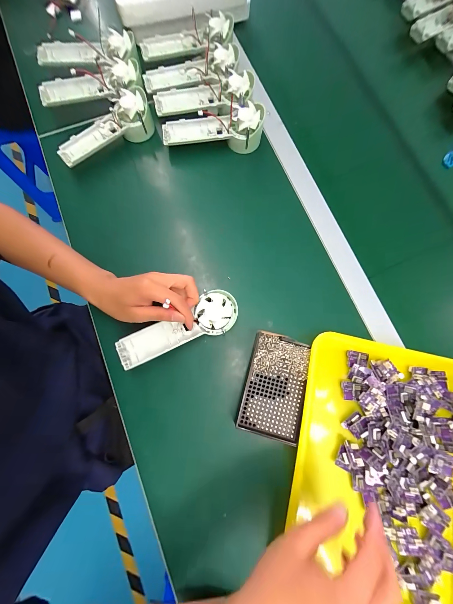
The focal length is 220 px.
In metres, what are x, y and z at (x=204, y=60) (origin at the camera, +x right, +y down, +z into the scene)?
(-0.041, -0.444, 0.405)

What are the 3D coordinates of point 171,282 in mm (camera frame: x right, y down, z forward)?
(-74, -26, 296)

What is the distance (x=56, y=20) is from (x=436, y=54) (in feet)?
2.582

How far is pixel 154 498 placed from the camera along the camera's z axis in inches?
12.22

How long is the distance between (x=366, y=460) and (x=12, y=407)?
1.466ft

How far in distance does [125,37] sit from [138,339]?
571 mm

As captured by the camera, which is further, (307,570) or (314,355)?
(314,355)

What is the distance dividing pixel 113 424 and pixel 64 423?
0.290 feet

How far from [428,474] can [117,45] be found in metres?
0.848

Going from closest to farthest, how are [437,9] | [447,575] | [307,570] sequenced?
[307,570]
[447,575]
[437,9]

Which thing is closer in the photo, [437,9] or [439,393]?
[439,393]

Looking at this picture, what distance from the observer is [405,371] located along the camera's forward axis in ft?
1.087

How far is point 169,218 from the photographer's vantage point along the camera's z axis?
541 mm

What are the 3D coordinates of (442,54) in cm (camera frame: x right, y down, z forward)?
(42.4, -48.6, 43.5)

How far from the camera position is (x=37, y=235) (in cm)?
32.0

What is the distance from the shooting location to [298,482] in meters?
0.293

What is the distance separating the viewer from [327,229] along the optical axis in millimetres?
364

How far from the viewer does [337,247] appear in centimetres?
35.9

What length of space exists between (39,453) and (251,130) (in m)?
0.569

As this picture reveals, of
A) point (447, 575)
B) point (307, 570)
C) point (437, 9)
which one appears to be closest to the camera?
point (307, 570)

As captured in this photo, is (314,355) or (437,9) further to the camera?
(437,9)

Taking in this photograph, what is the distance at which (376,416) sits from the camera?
314mm

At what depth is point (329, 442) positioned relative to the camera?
322mm
